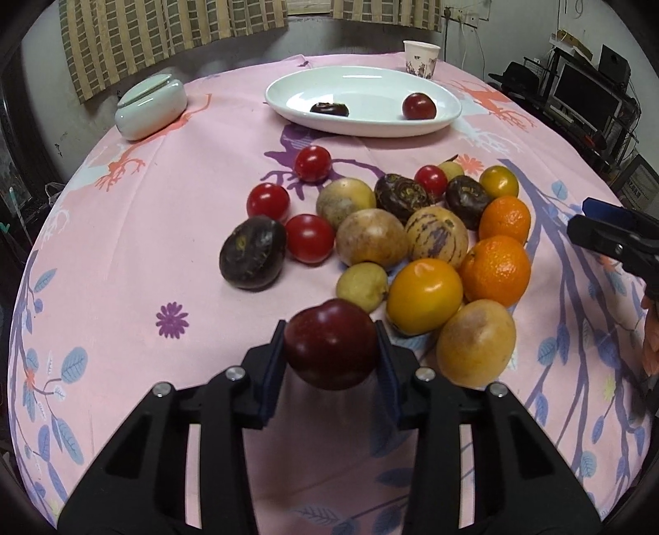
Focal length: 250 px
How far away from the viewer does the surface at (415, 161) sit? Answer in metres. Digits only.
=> 0.220
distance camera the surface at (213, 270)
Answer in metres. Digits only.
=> 0.158
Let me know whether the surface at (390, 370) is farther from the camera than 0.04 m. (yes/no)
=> Yes.
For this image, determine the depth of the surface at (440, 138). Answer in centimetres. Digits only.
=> 24.8
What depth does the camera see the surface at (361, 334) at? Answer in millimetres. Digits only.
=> 94
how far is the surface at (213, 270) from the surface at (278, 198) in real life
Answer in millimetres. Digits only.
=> 65
